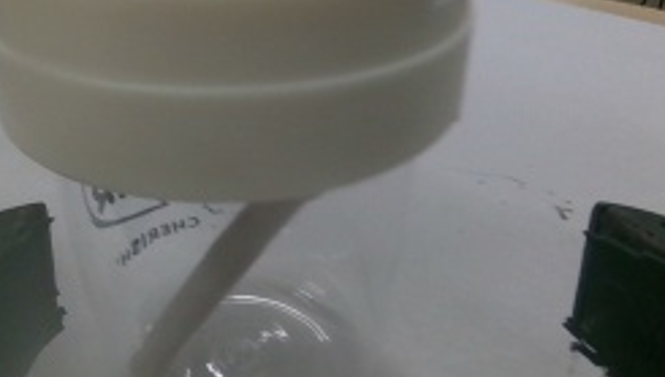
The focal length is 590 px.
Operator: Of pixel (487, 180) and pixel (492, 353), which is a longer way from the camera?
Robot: Pixel (487, 180).
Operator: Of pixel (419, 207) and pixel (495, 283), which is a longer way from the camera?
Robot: Pixel (419, 207).
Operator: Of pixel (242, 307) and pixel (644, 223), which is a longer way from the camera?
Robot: Pixel (242, 307).
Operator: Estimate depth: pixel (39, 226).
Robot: 7.6 centimetres.
